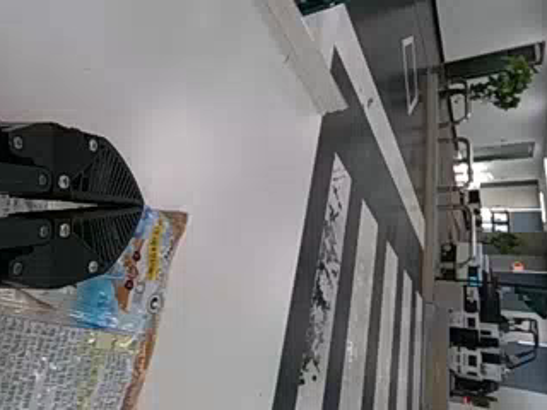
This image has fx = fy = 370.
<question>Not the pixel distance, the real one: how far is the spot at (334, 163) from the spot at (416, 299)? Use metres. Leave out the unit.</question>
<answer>3.497</answer>
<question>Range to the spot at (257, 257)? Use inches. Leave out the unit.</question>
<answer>17.8</answer>
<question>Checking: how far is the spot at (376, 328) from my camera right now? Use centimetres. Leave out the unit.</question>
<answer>361.9</answer>
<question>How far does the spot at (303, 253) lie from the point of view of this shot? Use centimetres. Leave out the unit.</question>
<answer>229.3</answer>
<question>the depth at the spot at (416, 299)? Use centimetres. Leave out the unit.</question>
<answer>544.4</answer>
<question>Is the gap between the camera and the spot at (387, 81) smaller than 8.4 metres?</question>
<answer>Yes</answer>
